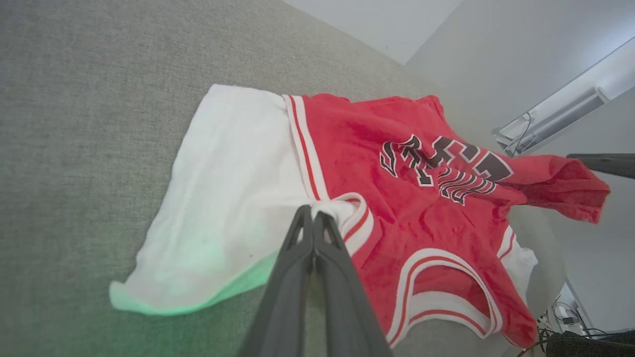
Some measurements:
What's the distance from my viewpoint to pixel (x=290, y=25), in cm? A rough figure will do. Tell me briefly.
28 centimeters or so.
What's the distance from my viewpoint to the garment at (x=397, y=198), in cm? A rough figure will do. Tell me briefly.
21 centimeters or so.
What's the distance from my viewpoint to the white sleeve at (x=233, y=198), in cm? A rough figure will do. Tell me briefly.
14 centimeters or so.
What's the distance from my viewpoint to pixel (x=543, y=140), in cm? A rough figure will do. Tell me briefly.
112 centimeters or so.
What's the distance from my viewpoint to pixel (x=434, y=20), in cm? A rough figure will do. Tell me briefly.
64 centimeters or so.
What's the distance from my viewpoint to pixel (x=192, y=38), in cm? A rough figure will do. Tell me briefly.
18 centimeters or so.
